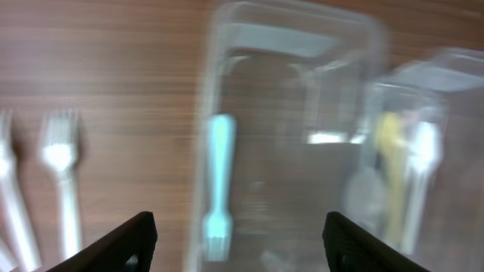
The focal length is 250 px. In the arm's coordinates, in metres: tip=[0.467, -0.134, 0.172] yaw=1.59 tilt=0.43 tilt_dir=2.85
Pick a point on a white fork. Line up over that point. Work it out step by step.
White fork: pixel (59, 146)
Where the gripper would land: (219, 159)
Error right in the image ≈ -0.165 m
Error up in the image ≈ 0.014 m
Image right, in the arm's axes = (cos(yaw), sin(yaw)) = (cos(1.59), sin(1.59)) = (-0.019, 1.000)
Image up, in the arm's axes = (-sin(yaw), cos(yaw)) = (-1.000, -0.019)
Move = error right × image right + error up × image up = -0.165 × (-0.019, 1.000) + 0.014 × (-1.000, -0.019) = (-0.011, -0.165) m
Target = tip + move = (0.467, -0.134) + (-0.011, -0.165) = (0.456, -0.299) m
Distance to move = √((-0.011)² + (-0.165)²) = 0.165 m
Lined up already (within 0.02 m)? 0.165 ≥ 0.02, so no
